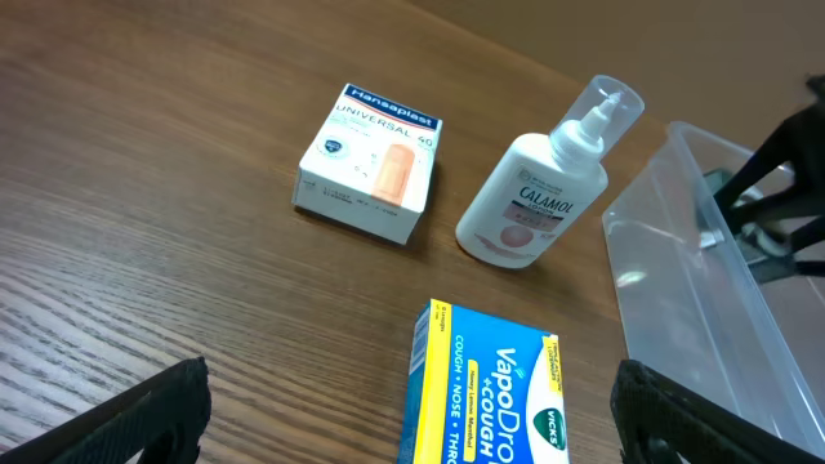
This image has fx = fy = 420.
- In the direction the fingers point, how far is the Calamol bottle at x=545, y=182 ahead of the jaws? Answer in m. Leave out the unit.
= 0.156
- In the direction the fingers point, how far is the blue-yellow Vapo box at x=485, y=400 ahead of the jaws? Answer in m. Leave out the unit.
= 0.075
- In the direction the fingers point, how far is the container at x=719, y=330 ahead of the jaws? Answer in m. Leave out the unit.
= 0.109
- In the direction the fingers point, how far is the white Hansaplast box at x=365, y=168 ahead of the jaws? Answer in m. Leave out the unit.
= 0.184
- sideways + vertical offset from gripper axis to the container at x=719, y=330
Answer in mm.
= 168 to the right / 75 down
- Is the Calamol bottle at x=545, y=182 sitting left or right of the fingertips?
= right
